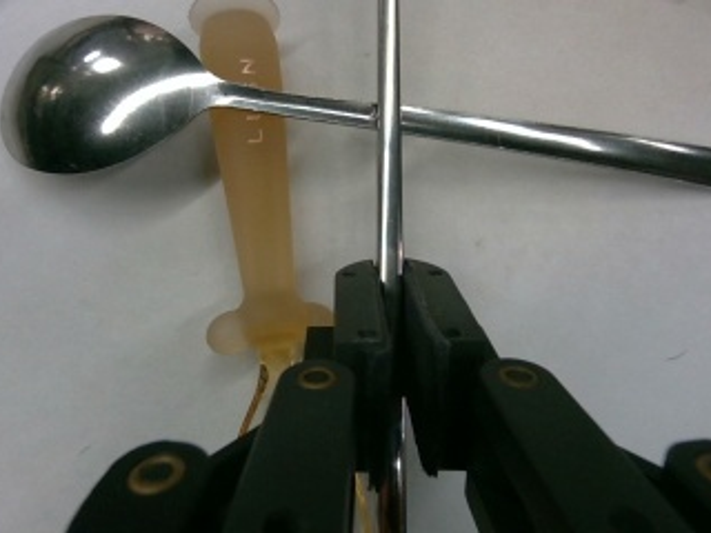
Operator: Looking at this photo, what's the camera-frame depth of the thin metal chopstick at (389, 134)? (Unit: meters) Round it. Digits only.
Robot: 0.10
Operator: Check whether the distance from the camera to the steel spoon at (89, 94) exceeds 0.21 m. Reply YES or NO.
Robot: NO.
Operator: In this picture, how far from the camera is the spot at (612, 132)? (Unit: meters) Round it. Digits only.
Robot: 0.13
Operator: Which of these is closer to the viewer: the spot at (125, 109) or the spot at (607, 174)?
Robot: spot at (125, 109)
